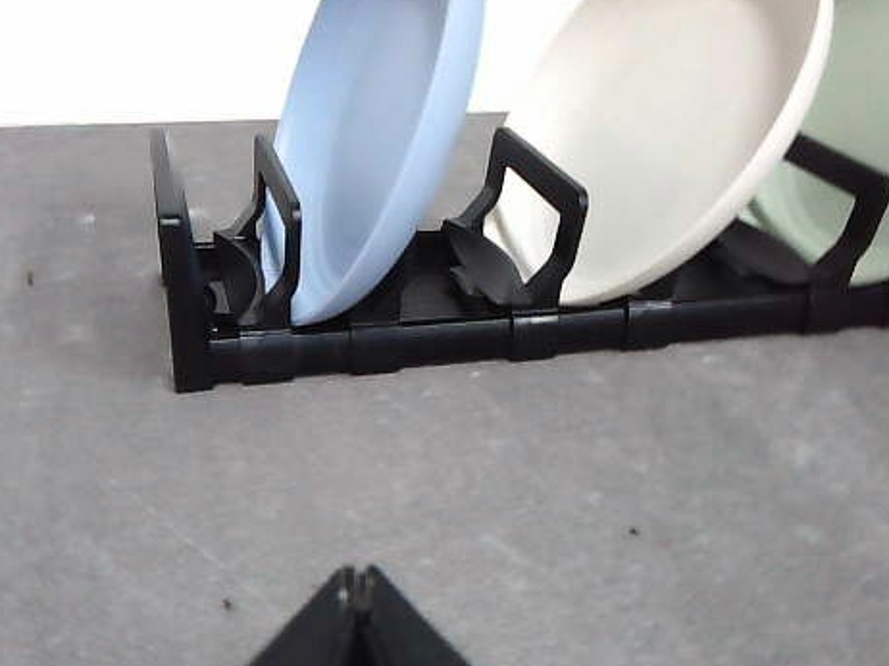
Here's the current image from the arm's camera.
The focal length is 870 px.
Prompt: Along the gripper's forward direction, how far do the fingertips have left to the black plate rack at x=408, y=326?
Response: approximately 26.8 cm

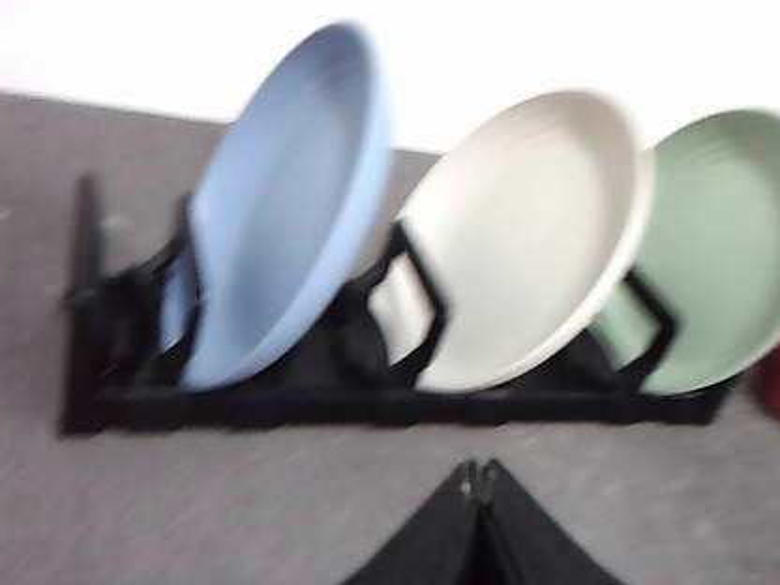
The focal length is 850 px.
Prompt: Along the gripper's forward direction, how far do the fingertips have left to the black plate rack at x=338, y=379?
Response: approximately 33.3 cm

